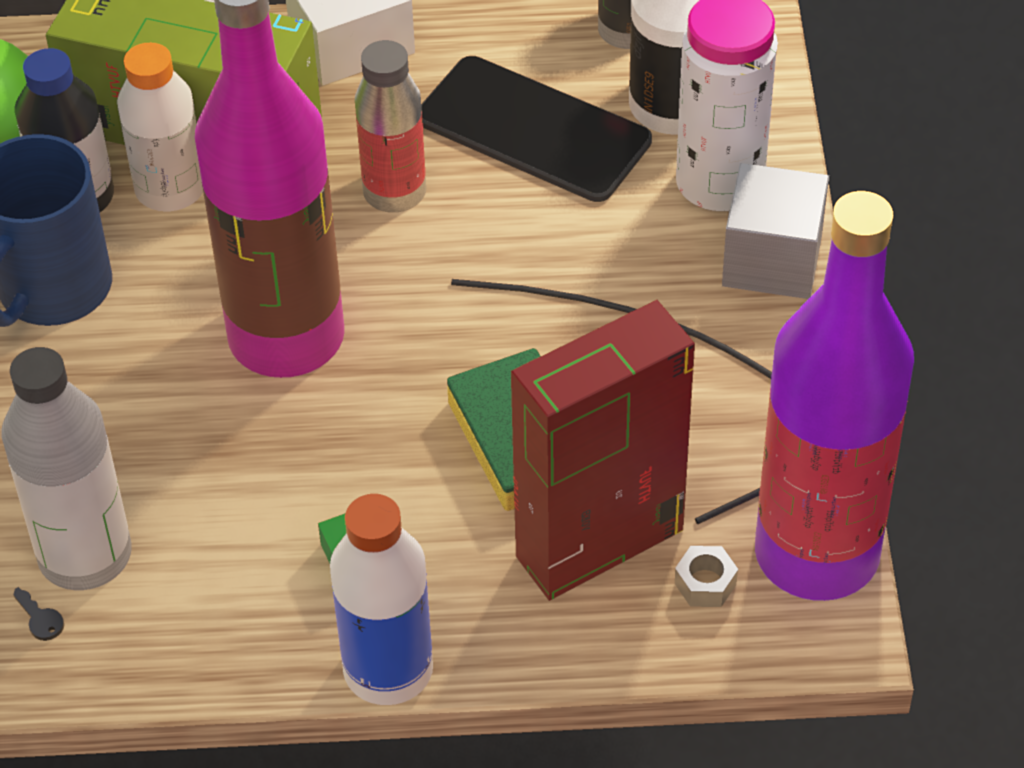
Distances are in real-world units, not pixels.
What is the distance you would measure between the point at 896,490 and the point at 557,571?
1218 mm

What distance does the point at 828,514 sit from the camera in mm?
1456

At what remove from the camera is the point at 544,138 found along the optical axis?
1752 millimetres

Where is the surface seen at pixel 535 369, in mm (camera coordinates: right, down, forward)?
(13, -8, 1406)

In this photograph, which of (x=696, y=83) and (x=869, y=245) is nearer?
(x=869, y=245)

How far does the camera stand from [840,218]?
131.0 centimetres

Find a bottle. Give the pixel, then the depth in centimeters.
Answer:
(835, 418), 138.7 centimeters

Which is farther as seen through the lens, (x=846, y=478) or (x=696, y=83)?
(x=696, y=83)

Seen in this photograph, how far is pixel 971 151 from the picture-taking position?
9.723 ft

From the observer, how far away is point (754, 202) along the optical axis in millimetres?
1645

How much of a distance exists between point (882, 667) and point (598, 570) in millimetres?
177

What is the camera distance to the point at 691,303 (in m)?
1.670

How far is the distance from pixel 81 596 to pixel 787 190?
1.690 feet

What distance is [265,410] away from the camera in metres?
1.621

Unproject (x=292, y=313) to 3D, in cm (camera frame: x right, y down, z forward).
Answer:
(-13.6, -4.4, 158.9)

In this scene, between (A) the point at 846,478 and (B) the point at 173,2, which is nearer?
(A) the point at 846,478

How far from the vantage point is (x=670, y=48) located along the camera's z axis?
66.93 inches

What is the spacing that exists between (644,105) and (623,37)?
0.077 meters

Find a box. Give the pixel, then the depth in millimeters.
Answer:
(601, 448), 1439 millimeters
